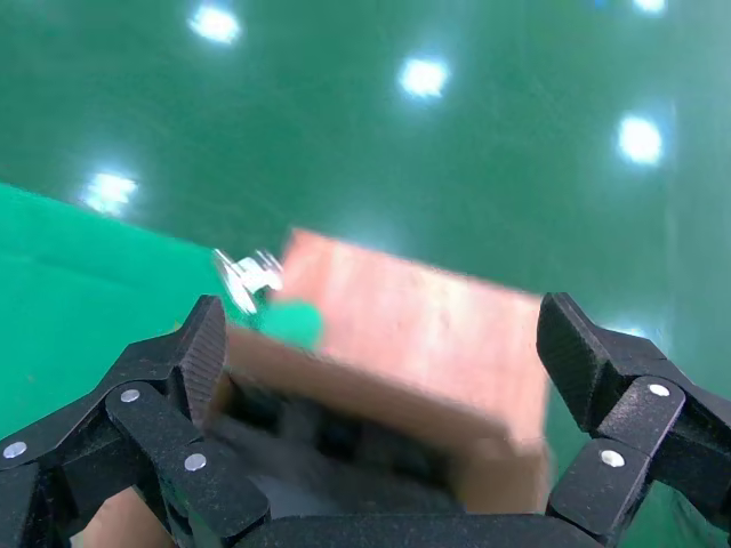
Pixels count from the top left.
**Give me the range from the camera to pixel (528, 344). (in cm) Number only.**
54.7

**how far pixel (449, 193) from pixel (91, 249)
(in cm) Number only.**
42.0

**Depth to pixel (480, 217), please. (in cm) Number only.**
60.1

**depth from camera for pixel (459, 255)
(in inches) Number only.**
23.0

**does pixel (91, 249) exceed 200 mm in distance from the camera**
Yes

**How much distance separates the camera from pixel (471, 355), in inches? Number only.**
21.2

